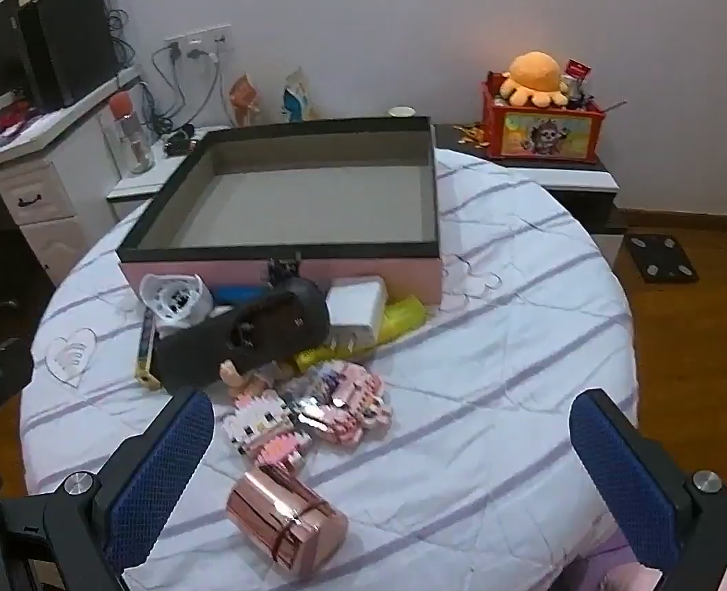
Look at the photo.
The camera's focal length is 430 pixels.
<question>Along the viewing direction, how far away is the spot at pixel (545, 125)?
(1) 99.1 centimetres
(2) 31.5 centimetres
(3) 55.8 centimetres</question>
<answer>(1) 99.1 centimetres</answer>
<question>Estimate depth: the spot at pixel (483, 220).
(1) 39.7 centimetres
(2) 55.7 centimetres
(3) 28.3 centimetres</question>
<answer>(1) 39.7 centimetres</answer>
<question>For the log: distance between the spot at pixel (696, 374) and the spot at pixel (244, 392)?
(1) 57.2 centimetres
(2) 11.9 centimetres
(3) 125.1 centimetres
(4) 26.1 centimetres</question>
<answer>(3) 125.1 centimetres</answer>
